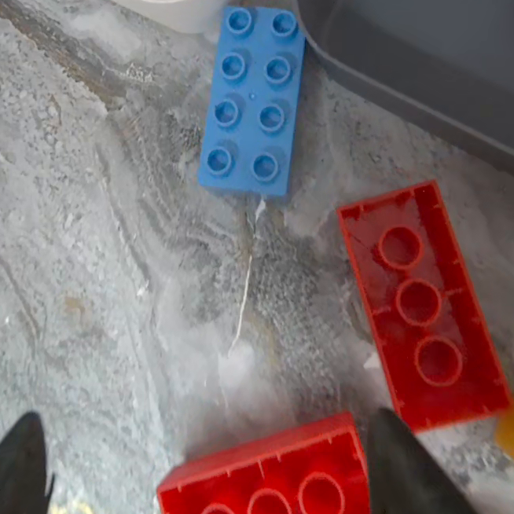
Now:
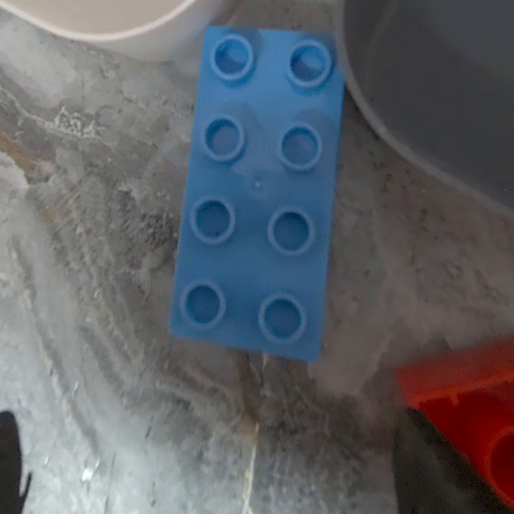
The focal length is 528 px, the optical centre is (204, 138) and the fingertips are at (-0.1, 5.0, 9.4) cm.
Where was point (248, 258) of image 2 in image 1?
[245, 133]
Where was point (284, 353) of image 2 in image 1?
[266, 190]
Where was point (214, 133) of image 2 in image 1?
[227, 64]
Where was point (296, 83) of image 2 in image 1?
[276, 35]
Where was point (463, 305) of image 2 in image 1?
[381, 179]
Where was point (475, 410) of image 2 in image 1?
[372, 215]
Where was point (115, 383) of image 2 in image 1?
[160, 234]
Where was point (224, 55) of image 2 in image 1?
[234, 20]
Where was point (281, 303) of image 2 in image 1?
[264, 158]
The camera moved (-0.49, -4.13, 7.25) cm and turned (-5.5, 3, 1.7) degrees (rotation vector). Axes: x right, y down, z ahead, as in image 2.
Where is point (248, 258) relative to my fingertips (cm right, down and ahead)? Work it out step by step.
Match in image 1: (245, 133)
Lens distortion: small
Corrected for the turn = (245, 133) rotated by (5.5, -3, -1.7) degrees = (216, 81)
Parallax in y = 81 - 258 = -177 px
Pixels from centre = 81 - 138 = -57 px
Depth = (focal length * move down - pixels from centre * move ahead) / parallax = (528 * (-4.13) - (-57) * 7.25) / (-177) = (-2180.64 - (-413.25)) / (-177) = -1767.39 / (-177) = 10.0 cm
Right of the camera ≈ 0.8 cm
Down from the camera ≈ 2.1 cm
Offset = (right, down, depth) - fingertips = (0.8, 2.1, 10.0) - (-0.1, 5.0, 9.4) = (0.9, -2.9, 0.6) cm
Between the fingers? no
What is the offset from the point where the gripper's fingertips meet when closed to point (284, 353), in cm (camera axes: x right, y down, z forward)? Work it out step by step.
Match in image 1: (266, 190)
Lens distortion: small
Corrected for the turn = (266, 190) rotated by (5.5, -3, -1.7) degrees = (239, 138)
Parallax in y = 138 - 353 = -215 px
Pixels from centre = 138 - 138 = 0 px
Depth = (focal length * move down - pixels from centre * move ahead) / parallax = (528 * (-4.13) - 0 * 7.25) / (-215) = (-2180.64 - 0) / (-215) = -2180.64 / (-215) = 10.1 cm
Right of the camera ≈ 1.5 cm
Down from the camera ≈ 3.9 cm
Offset = (right, down, depth) - fingertips = (1.5, 3.9, 10.1) - (-0.1, 5.0, 9.4) = (1.6, -1.1, 0.7) cm
Between the fingers? maybe
